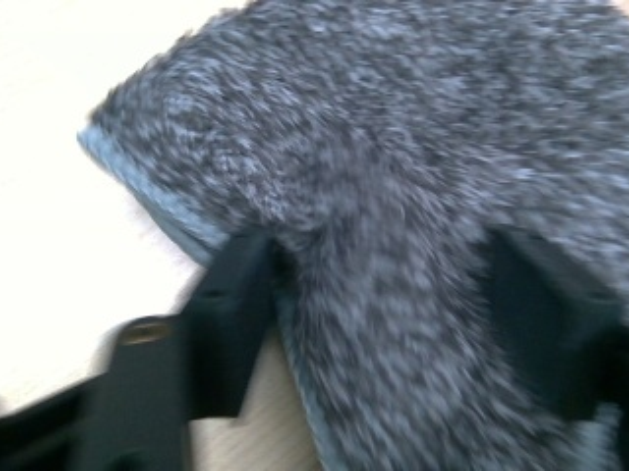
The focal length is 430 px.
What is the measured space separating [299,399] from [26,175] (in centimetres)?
11.3

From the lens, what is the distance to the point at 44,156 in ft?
0.478

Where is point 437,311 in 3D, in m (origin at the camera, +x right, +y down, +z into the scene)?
(0.025, 0.016, 0.086)

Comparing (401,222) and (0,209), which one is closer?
(401,222)

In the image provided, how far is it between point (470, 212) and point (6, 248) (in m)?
0.135

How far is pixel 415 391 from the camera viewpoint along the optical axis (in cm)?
9.7

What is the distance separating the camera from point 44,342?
0.125 metres

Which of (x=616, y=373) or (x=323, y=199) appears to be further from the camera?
(x=323, y=199)

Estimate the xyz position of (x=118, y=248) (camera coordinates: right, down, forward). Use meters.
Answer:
(-0.058, 0.004, 0.132)

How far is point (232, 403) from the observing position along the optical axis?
0.073 metres

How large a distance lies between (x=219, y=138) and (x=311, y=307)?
5.2 centimetres

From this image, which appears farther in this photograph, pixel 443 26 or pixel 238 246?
pixel 443 26

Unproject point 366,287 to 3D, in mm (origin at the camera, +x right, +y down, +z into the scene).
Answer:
(13, 13, 104)

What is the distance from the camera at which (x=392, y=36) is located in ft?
0.400

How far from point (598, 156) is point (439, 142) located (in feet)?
0.119

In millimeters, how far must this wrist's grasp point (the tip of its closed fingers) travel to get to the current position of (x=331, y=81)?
54

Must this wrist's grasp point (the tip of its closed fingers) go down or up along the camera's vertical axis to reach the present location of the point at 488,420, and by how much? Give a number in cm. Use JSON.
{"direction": "down", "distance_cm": 2.7}

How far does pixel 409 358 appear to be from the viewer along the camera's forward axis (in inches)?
3.90

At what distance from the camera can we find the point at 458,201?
0.301 feet

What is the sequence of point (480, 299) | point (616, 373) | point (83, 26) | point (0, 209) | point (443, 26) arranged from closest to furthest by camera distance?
point (616, 373), point (480, 299), point (443, 26), point (0, 209), point (83, 26)

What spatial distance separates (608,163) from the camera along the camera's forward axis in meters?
0.092

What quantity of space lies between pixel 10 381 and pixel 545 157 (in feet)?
0.494

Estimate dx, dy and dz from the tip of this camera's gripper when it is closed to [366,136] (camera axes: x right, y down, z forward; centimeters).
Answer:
(-0.4, -3.5, 0.5)

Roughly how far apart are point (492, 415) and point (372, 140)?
69 mm

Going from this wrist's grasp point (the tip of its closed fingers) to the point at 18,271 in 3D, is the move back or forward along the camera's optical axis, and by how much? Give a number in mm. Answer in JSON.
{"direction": "forward", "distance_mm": 21}

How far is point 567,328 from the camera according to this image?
65 millimetres

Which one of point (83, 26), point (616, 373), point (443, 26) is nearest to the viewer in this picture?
point (616, 373)
